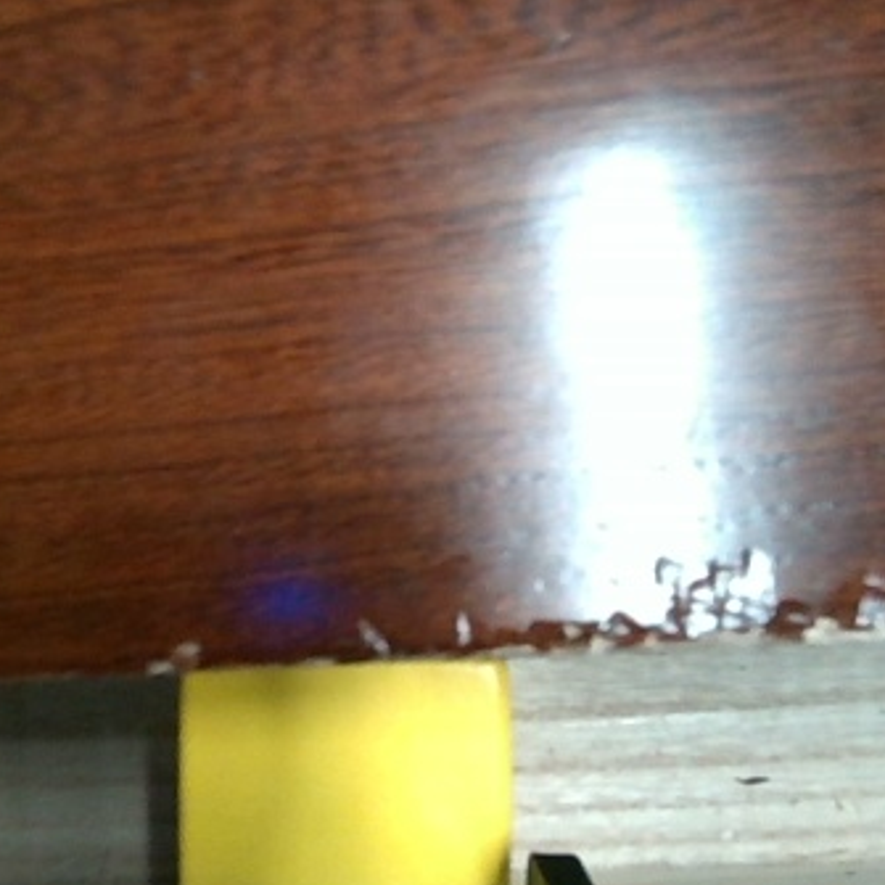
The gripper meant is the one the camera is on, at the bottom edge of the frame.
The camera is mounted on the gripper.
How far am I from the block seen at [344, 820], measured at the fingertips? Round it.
approx. 2 centimetres
